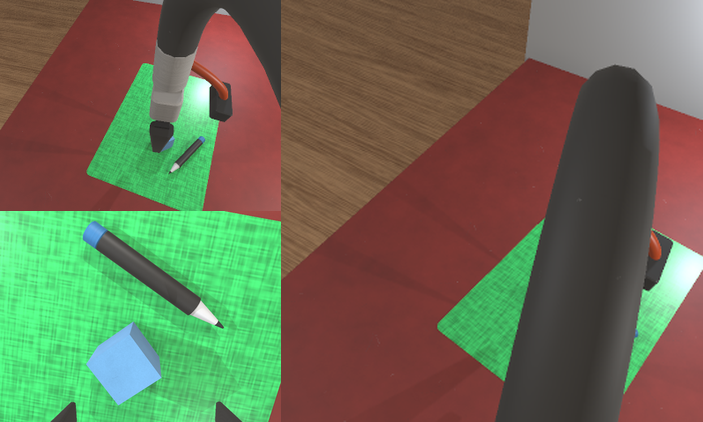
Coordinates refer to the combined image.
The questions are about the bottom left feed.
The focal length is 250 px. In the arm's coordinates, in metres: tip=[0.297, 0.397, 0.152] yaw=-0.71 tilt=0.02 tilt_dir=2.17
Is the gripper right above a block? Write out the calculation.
Block: pixel (125, 364)
Spot straight below the gripper: (146, 366)
Error right in the picture ≈ -0.014 m
Error up in the picture ≈ 0.018 m
Picture right, in the arm's axes = (cos(yaw), sin(yaw)) = (cos(-0.71), sin(-0.71)) = (0.758, -0.652)
Picture up, in the arm's axes = (-sin(yaw), cos(yaw)) = (0.652, 0.758)
Move = error right × picture right + error up × picture up = -0.014 × (0.758, -0.652) + 0.018 × (0.652, 0.758) = (0.001, 0.023) m
New position = tip + move = (0.297, 0.397) + (0.001, 0.023) = (0.298, 0.420) m
Length of the move = √(0.001² + 0.023²) = 0.023 m
Lined up (within 0.02 m)? 0.023 ≥ 0.02, so no
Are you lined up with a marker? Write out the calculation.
Marker: pixel (147, 272)
Spot straight below the gripper: (146, 366)
Error right in the picture ≈ 0.001 m
Error up in the picture ≈ 0.080 m
Picture right, in the arm's axes = (cos(yaw), sin(yaw)) = (cos(-0.71), sin(-0.71)) = (0.758, -0.652)
Picture up, in the arm's axes = (-sin(yaw), cos(yaw)) = (0.652, 0.758)
Move = error right × picture right + error up × picture up = 0.001 × (0.758, -0.652) + 0.080 × (0.652, 0.758) = (0.053, 0.060) m
New position = tip + move = (0.297, 0.397) + (0.053, 0.060) = (0.350, 0.457) m
Length of the move = √(0.053² + 0.060²) = 0.080 m
Lined up (within 0.02 m)? 0.080 ≥ 0.02, so no
